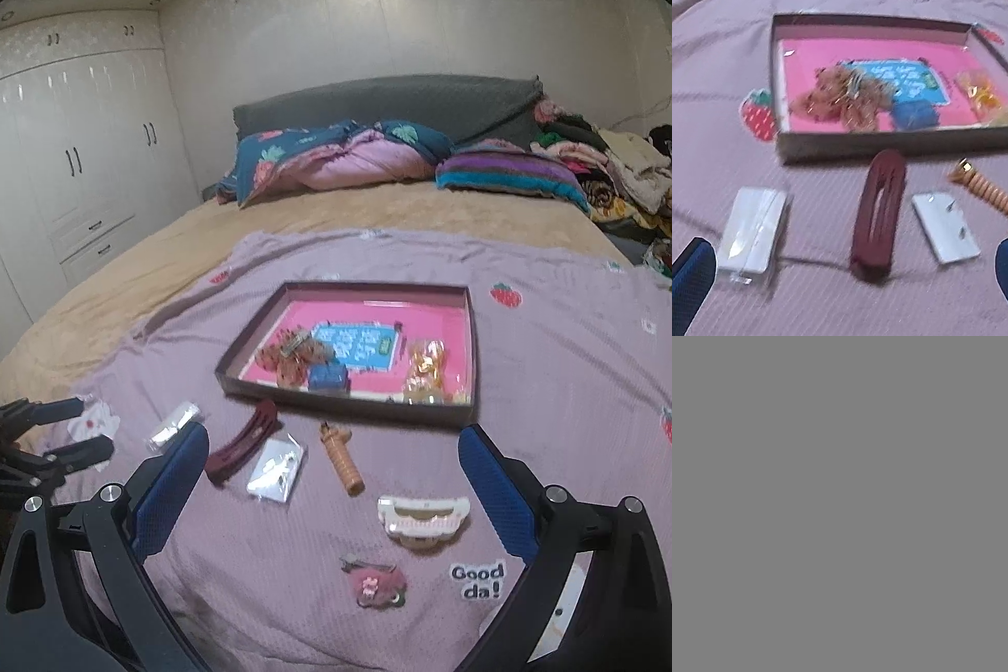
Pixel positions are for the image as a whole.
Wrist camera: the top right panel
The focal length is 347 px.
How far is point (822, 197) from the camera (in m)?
0.28
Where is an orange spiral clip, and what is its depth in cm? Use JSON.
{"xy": [989, 191], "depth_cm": 29.7}
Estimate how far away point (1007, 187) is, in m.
0.32
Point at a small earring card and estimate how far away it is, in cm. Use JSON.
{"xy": [947, 225], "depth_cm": 26.7}
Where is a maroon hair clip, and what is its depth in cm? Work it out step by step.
Location: (879, 216)
Opposite edges: (857, 211), (898, 218)
Size in the image = sqrt((898 - 857)^2 + (218 - 211)^2) = 42 px
Physical size: about 3.3 cm
Distance = focal length * physical size / size in the image = 347 * 3.3 / 42 = 27.3 cm
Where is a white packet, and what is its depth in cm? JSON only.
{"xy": [753, 228], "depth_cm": 23.5}
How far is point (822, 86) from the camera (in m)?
0.35
